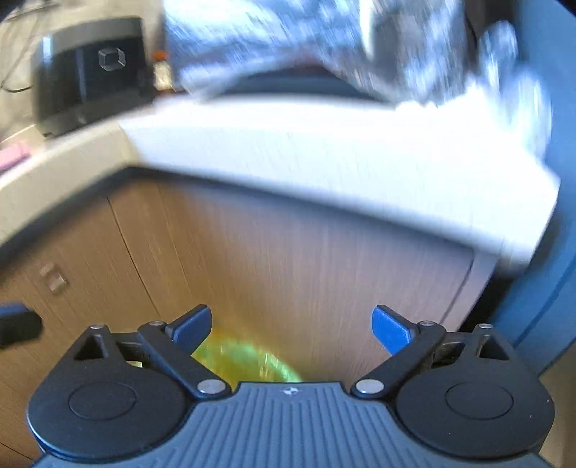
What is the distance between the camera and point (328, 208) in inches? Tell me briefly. Estimated at 9.0 inches.
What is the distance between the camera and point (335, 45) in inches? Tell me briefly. Estimated at 10.4 inches.
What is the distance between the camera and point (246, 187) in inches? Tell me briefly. Estimated at 10.0 inches.
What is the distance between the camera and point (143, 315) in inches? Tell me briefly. Estimated at 15.0 inches.
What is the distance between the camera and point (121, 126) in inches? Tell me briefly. Estimated at 10.3 inches.
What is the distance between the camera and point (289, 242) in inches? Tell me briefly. Estimated at 10.6 inches.
